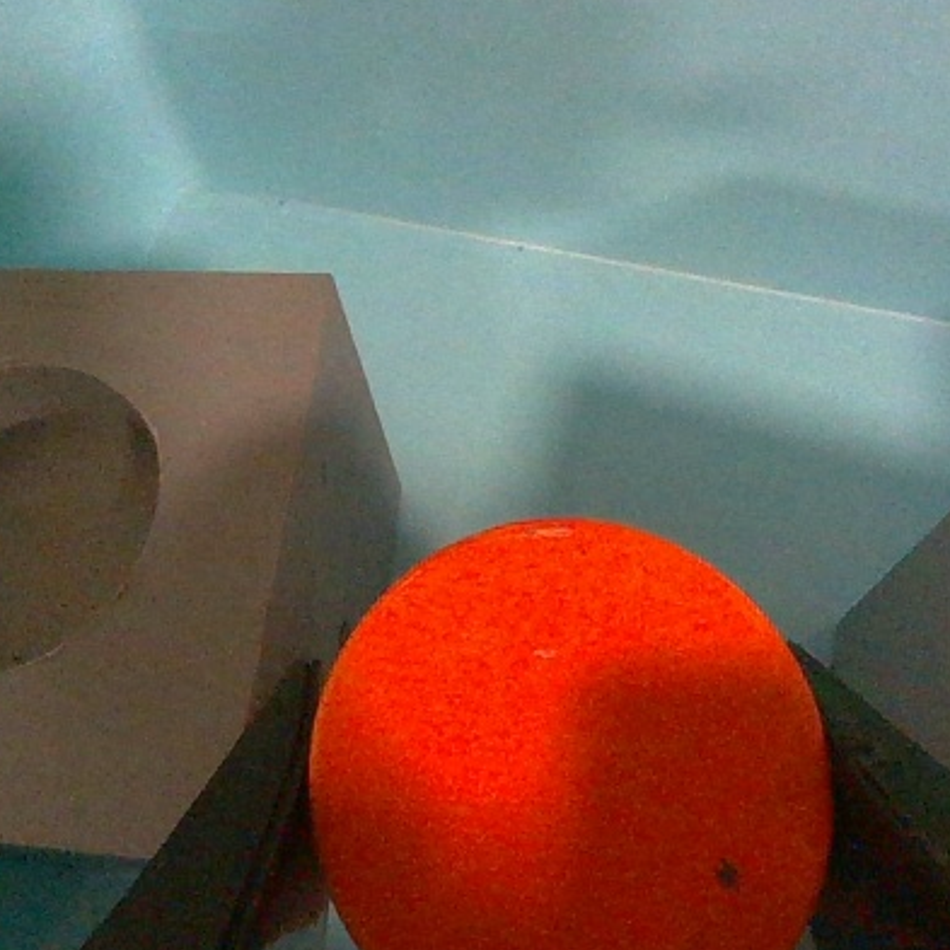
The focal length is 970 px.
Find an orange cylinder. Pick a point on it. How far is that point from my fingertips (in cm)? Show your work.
Where the fingertips would meet: pixel (504, 675), depth ≈ 10.0 cm
Orange cylinder: pixel (569, 767), depth ≈ 8.1 cm
Ahead = object depth - fingertip depth = 8.1 - 10.0 = -1.9 cm
Right of the fingertips ≈ 0.4 cm
Down from the fingertips ≈ 0.3 cm
Distance = sqrt(ahead^2 + right^2 + down^2) = sqrt((-1.9)^2 + 0.4^2 + 0.3^2) = 2.0 cm
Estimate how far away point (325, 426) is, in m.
0.155
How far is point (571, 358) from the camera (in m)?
0.248
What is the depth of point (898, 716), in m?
0.151
